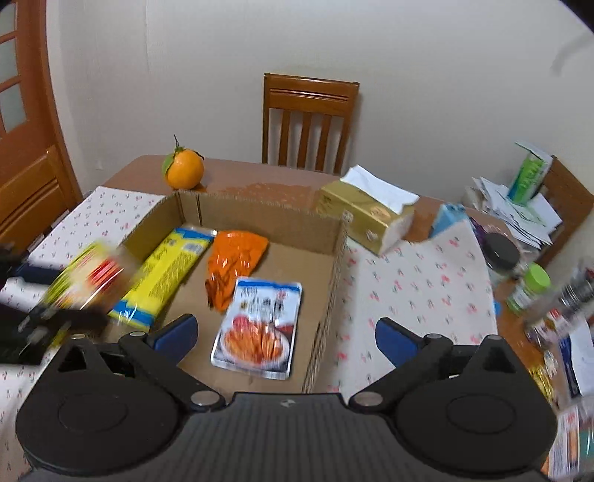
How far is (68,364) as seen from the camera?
0.062 m

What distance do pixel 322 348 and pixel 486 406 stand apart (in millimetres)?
175

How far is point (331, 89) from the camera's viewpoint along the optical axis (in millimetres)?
938

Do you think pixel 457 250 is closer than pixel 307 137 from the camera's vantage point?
Yes

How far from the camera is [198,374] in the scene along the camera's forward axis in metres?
0.246

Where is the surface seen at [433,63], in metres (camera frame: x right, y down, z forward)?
(0.582, -0.761, 0.785)

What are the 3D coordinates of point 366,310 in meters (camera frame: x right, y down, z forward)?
(0.099, 0.070, 0.332)

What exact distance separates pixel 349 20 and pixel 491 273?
3.403 ft

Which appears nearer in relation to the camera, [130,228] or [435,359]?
[435,359]

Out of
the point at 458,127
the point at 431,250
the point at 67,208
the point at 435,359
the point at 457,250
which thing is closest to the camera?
the point at 435,359

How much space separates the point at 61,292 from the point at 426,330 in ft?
1.250

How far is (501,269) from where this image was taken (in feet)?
1.019

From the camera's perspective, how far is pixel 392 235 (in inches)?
15.42

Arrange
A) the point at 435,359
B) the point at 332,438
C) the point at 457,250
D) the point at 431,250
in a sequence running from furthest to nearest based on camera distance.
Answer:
the point at 431,250 → the point at 457,250 → the point at 435,359 → the point at 332,438

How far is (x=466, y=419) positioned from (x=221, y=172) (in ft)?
1.961

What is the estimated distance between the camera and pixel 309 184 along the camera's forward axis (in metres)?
0.552

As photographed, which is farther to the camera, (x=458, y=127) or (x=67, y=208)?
(x=458, y=127)

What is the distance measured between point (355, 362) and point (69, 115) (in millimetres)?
2184

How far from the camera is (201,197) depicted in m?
0.378

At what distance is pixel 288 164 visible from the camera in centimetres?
119.7

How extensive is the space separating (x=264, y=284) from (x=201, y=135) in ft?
3.994

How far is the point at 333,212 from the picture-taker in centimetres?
42.9

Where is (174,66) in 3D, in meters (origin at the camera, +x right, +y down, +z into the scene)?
(-0.541, -0.905, 1.023)
